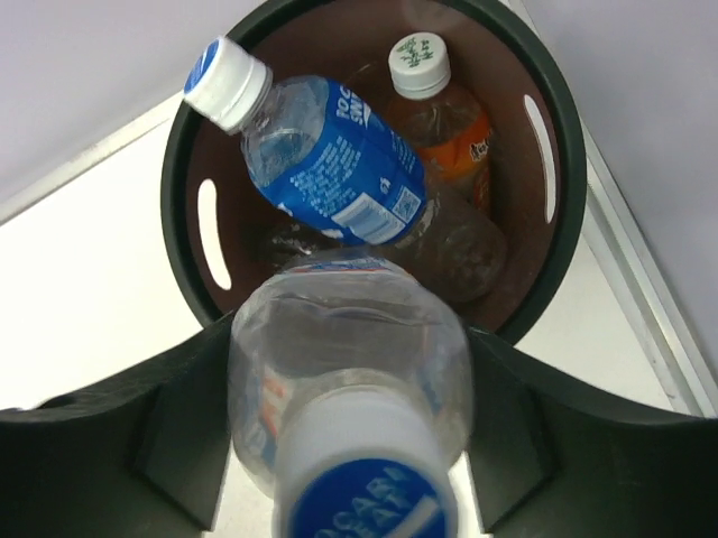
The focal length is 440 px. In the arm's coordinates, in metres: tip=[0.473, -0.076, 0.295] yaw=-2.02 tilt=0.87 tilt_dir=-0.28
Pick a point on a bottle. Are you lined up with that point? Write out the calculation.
Bottle: pixel (350, 395)
Where the gripper would land if it went straight down: (347, 323)
Gap right in the image ≈ 0.013 m
Gap up in the image ≈ -0.007 m
Image right, in the arm's axes = (cos(yaw), sin(yaw)) = (cos(-2.02), sin(-2.02)) = (-0.434, -0.901)
Image up, in the arm's axes = (-sin(yaw), cos(yaw)) = (0.901, -0.434)
Move = gap right · image right + gap up · image up = 0.013 · (-0.434, -0.901) + (-0.007) · (0.901, -0.434) = (-0.012, -0.009) m
Goal = tip + move = (0.473, -0.076) + (-0.012, -0.009) = (0.461, -0.085) m
Distance to move = √((-0.012)² + (-0.009)²) = 0.015 m
Lined up (within 0.02 m)? 0.015 < 0.02, so yes
